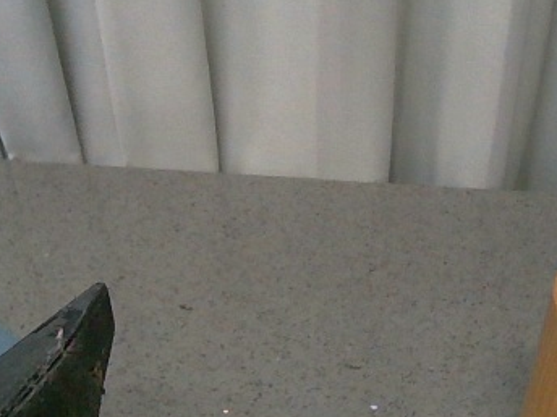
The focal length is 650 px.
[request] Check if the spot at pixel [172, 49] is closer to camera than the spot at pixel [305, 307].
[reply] no
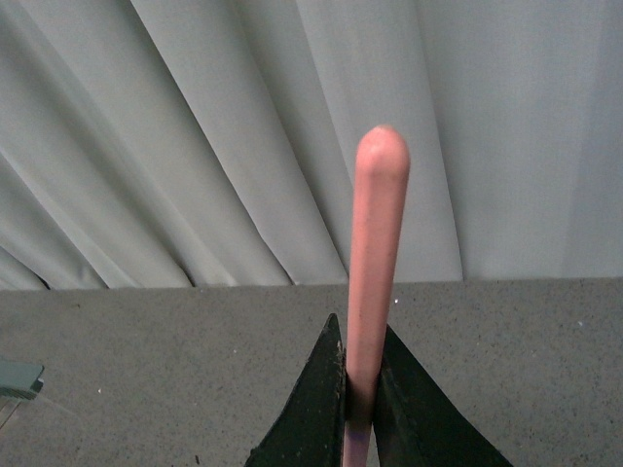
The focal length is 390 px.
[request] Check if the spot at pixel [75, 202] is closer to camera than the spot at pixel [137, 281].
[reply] yes
